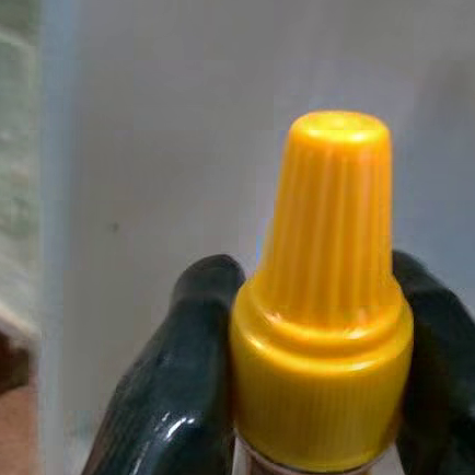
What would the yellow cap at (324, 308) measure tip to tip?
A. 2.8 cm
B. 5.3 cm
B
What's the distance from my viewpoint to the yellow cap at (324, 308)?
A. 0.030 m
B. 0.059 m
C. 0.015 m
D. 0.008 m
B
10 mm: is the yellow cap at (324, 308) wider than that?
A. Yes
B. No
A
